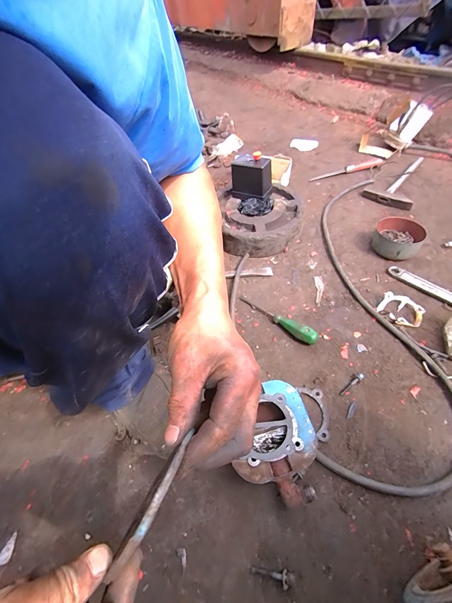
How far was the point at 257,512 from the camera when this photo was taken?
0.38m

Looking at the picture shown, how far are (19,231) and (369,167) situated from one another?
1.03m

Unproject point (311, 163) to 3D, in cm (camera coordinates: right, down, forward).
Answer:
(28.6, -46.2, 96.7)

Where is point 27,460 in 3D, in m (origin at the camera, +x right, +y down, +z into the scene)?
(-0.297, 0.238, 0.433)

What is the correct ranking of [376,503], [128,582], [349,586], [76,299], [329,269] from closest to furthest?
[76,299] < [128,582] < [349,586] < [376,503] < [329,269]

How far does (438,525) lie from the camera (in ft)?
1.18

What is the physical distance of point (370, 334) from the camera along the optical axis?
1.781ft

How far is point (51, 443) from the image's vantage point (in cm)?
44.7

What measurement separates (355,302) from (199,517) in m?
0.46

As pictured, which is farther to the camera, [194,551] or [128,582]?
[194,551]

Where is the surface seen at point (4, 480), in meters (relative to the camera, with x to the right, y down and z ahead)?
(-0.320, 0.260, 0.419)

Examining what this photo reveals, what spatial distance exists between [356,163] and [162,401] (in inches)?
36.36

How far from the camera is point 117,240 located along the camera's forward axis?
13.3 centimetres

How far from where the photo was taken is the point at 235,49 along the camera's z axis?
1.69m

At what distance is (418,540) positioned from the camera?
0.35m

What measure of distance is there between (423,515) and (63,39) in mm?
562

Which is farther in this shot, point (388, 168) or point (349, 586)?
point (388, 168)

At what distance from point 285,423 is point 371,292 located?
35.2 cm

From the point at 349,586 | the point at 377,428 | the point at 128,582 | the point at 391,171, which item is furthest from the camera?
the point at 391,171

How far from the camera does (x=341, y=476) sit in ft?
1.30

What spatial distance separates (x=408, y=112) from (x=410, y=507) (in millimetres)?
1120

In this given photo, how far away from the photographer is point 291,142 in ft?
3.48
